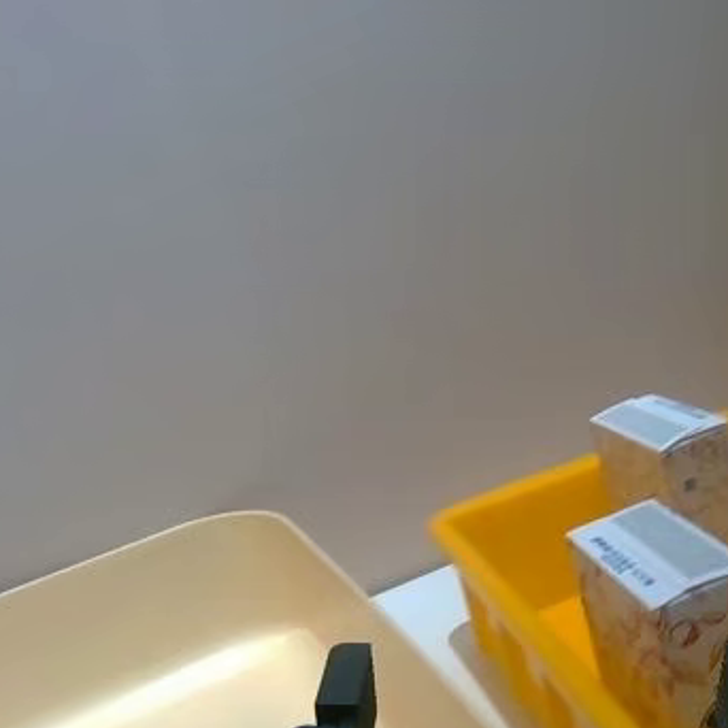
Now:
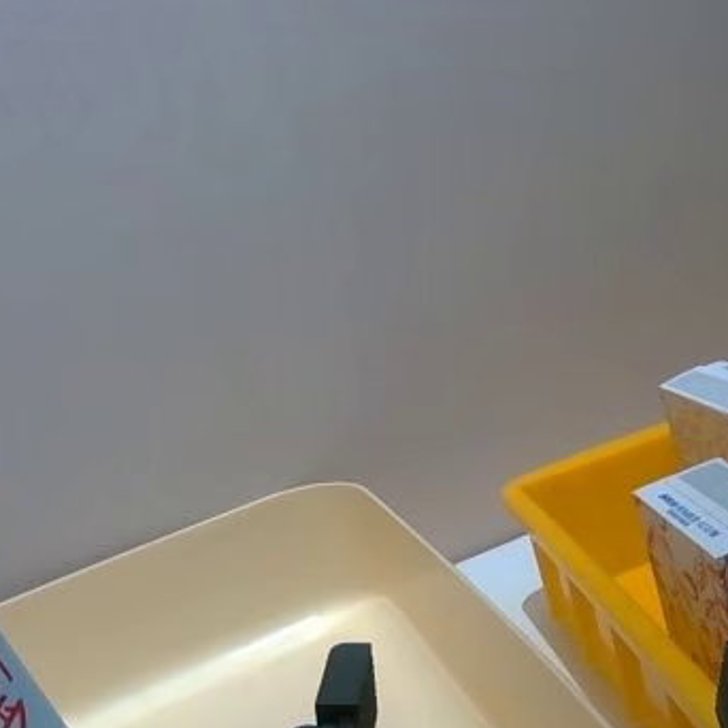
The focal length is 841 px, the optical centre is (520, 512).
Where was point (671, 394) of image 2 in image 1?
[602, 429]
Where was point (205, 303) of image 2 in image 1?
[114, 321]
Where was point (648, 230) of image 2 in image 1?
[577, 259]
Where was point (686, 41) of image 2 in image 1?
[617, 72]
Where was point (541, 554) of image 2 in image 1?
[468, 589]
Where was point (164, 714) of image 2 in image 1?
out of view
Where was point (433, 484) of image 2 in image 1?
[355, 511]
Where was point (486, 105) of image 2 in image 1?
[415, 127]
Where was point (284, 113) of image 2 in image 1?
[202, 126]
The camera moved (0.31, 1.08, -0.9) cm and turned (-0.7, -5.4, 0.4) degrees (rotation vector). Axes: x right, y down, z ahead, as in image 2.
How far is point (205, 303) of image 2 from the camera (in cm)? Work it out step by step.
Match in image 1: (114, 321)
Lens distortion: small
Corrected for the turn = (114, 321) rotated by (0.7, 5.4, -0.4) degrees = (206, 320)
Shift in y = 320 - 303 = 17 px
Pixels from centre = 320 - 512 = -192 px
Depth = (focal length * move down - pixels from centre * move ahead) / shift = (841 * 1.08 - (-192) * (-0.9)) / 17 = (908.28 - 172.8) / 17 = 735.48 / 17 = 43.3 cm
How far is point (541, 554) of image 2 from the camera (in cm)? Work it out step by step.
Match in image 1: (468, 589)
Lens distortion: small
Corrected for the turn = (468, 589) rotated by (0.7, 5.4, -0.4) degrees = (548, 579)
Shift in y = 579 - 554 = 25 px
Pixels from centre = 579 - 512 = 67 px
Depth = (focal length * move down - pixels from centre * move ahead) / shift = (841 * 1.08 - 67 * (-0.9)) / 25 = (908.28 - (-60.3)) / 25 = 968.58 / 25 = 38.7 cm
